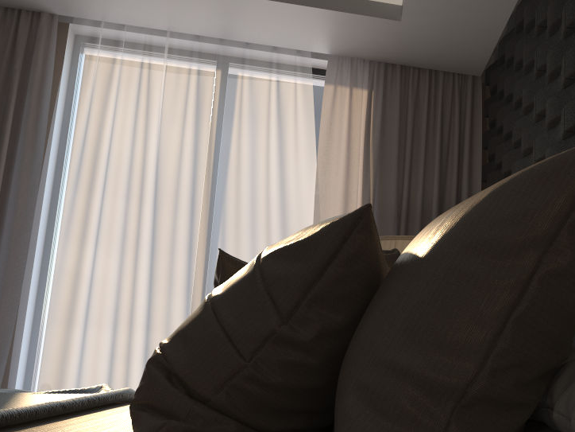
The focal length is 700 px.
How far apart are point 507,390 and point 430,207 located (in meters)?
3.26

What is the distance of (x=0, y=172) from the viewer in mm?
3815

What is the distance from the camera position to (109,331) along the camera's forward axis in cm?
383

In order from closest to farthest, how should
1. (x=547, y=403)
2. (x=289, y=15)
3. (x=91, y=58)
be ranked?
(x=547, y=403) → (x=289, y=15) → (x=91, y=58)

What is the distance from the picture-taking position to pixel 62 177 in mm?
3955

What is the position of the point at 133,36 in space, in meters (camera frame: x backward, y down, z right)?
(-4.11, -1.00, -0.85)

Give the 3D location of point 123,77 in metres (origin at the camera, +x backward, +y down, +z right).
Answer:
(-4.05, -0.76, -0.89)

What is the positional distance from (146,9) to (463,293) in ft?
10.9

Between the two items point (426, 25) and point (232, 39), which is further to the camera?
point (232, 39)

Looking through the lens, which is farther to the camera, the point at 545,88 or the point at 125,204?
the point at 125,204

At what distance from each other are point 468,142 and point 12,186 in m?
2.51

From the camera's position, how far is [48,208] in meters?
3.91

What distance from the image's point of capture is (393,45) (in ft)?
12.9

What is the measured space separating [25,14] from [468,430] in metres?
3.81

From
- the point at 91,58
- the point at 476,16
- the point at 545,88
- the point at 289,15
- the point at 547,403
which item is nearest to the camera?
the point at 547,403

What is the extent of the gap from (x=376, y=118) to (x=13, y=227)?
202 cm

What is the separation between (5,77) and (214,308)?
3.18m

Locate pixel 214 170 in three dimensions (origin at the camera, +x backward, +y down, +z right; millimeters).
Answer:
(-4054, -255, -405)

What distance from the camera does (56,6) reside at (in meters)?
3.97

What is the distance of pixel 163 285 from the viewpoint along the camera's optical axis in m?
3.84

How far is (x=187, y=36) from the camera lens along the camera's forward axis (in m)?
4.12

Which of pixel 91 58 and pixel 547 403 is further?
pixel 91 58

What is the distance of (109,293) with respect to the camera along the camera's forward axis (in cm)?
387
